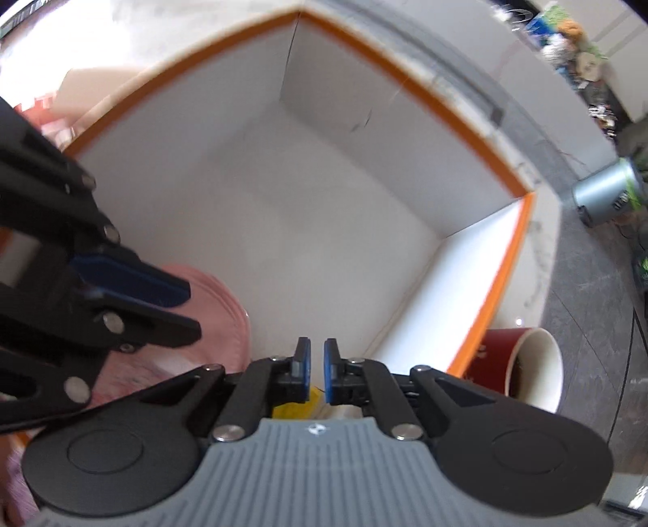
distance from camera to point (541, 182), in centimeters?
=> Somewhere near 35.2cm.
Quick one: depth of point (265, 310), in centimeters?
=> About 21.8cm from the camera.
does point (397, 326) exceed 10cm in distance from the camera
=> Yes.
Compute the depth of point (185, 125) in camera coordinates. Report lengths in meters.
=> About 0.184m from the camera.
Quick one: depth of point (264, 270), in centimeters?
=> The camera is 22.4cm from point (264, 270).
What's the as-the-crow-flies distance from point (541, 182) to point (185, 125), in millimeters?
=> Roughly 462mm.
